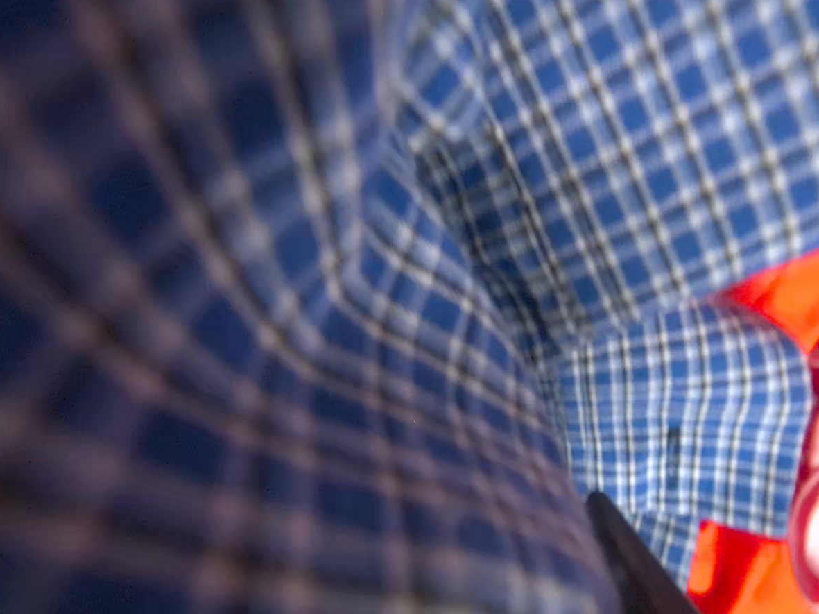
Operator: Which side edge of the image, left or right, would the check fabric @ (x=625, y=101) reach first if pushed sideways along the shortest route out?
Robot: Right
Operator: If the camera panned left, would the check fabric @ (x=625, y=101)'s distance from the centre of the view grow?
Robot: Yes
